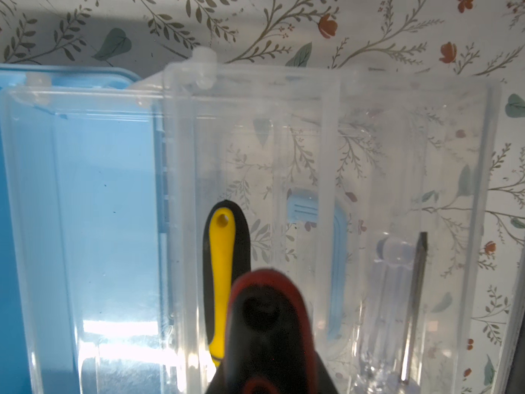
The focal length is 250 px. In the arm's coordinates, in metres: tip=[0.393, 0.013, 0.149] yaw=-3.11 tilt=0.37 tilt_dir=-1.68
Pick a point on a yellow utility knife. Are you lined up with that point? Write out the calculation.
Yellow utility knife: at (227, 239)
Where the gripper would land: (262, 263)
Error right in the image ≈ -0.017 m
Error up in the image ≈ 0.042 m
Image right, in the arm's axes = (cos(yaw), sin(yaw)) = (cos(-3.11), sin(-3.11)) = (-1.000, -0.032)
Image up, in the arm's axes = (-sin(yaw), cos(yaw)) = (0.032, -1.000)
Move = error right × image right + error up × image up = -0.017 × (-1.000, -0.032) + 0.042 × (0.032, -1.000) = (0.018, -0.041) m
Target = tip + move = (0.393, 0.013) + (0.018, -0.041) = (0.411, -0.028) m
Distance to move = √(0.018² + (-0.041)²) = 0.045 m
Lined up (within 0.02 m)? 0.045 ≥ 0.02, so no
